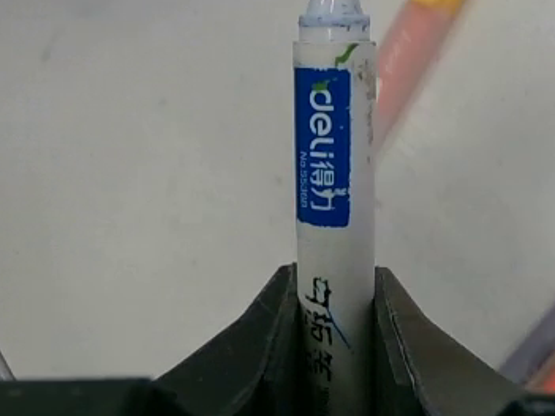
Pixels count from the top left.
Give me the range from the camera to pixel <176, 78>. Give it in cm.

33.9 cm

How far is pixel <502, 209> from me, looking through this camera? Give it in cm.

25.0 cm

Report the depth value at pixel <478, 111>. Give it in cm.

26.5 cm

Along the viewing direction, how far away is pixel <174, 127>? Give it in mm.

330 mm

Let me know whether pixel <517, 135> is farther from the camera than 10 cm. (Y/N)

Y

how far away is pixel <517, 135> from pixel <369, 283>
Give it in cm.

17.1 cm

